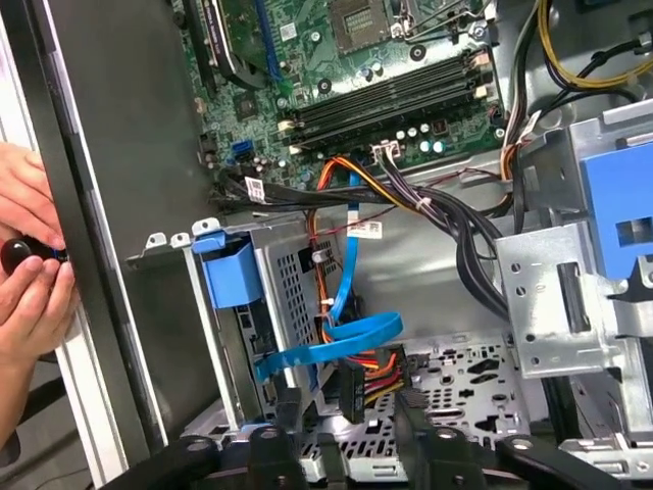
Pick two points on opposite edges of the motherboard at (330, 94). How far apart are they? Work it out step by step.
True size ≈ 25.7 cm
Edges: (194, 94), (499, 94)
Apparent size = 499 − 194 = 305 px
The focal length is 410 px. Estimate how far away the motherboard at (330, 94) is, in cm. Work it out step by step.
Depth = focal length × true size ÷ apparent size = 410 × 25.7 ÷ 305 = 34.5 cm
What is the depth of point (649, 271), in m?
0.15
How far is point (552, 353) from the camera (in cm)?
16.6
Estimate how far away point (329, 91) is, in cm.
32.7
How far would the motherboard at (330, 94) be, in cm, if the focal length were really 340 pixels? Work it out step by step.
Depth = focal length × true size ÷ apparent size = 340 × 25.7 ÷ 305 = 28.6 cm
